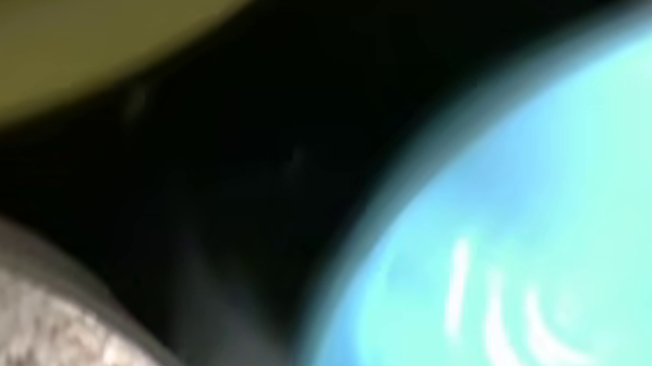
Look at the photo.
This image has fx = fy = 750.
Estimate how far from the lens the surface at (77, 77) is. approximately 10.6 cm
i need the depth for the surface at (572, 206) approximately 14.6 cm
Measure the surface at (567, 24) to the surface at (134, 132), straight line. approximately 7.4 cm
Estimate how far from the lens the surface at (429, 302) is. approximately 14.1 cm
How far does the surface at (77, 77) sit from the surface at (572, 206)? approximately 9.3 cm
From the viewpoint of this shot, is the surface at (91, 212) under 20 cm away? yes
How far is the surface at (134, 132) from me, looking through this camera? approximately 11.3 cm
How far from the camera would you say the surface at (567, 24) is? approximately 13.1 cm
